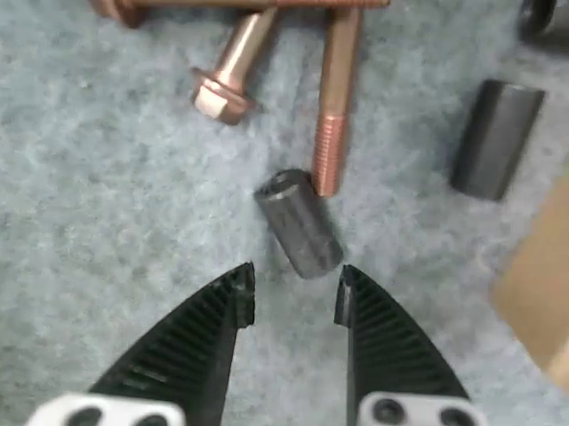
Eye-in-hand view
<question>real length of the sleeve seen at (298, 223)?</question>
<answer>Best guess, 1.6 in.</answer>
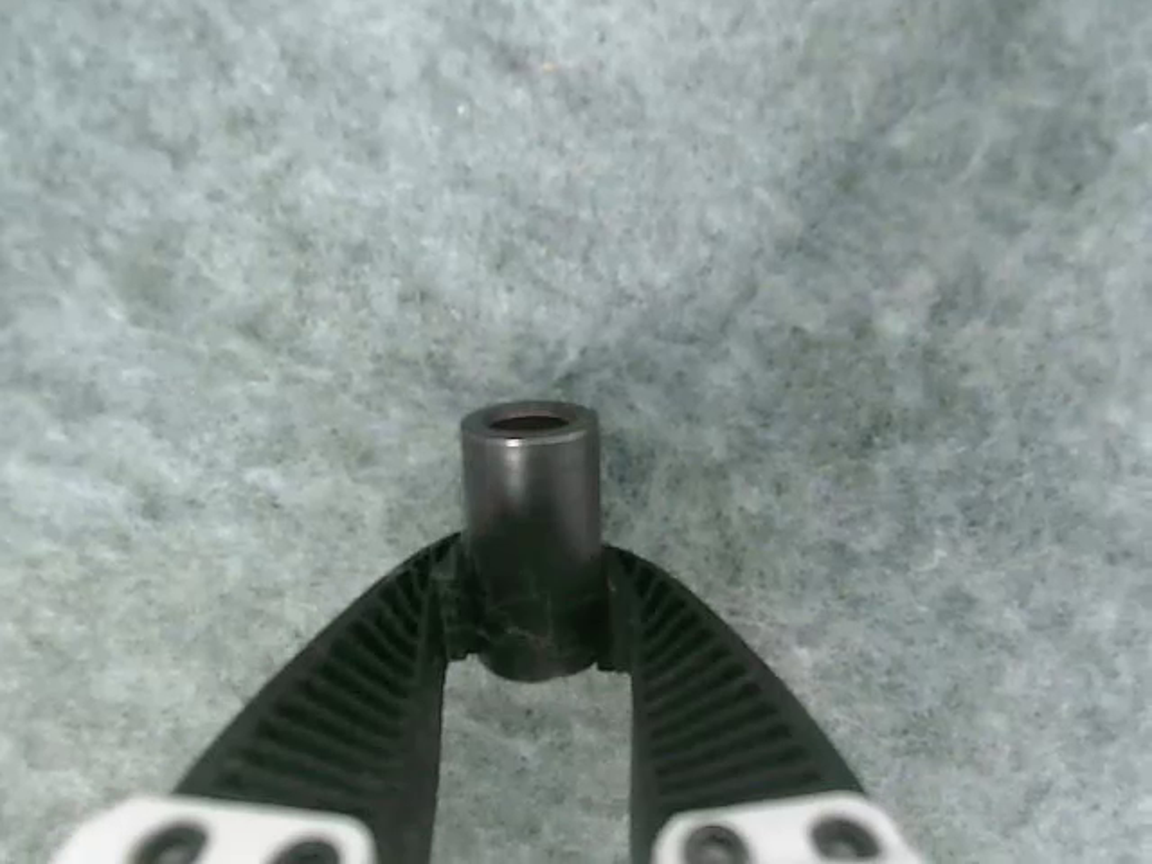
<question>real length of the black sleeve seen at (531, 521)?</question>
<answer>Best guess, 1.5 in.</answer>
